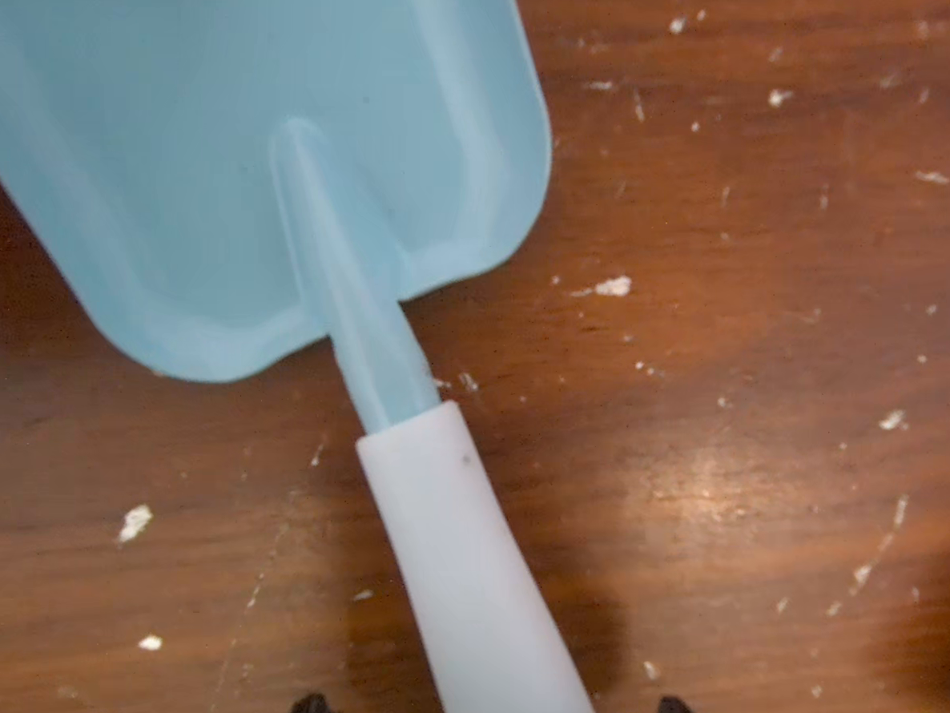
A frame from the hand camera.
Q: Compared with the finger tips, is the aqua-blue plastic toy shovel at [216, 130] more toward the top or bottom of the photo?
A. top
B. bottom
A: A. top
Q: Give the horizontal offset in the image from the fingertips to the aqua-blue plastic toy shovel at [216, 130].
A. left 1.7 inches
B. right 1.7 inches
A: A. left 1.7 inches
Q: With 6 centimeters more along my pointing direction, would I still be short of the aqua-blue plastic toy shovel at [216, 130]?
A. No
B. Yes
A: A. No
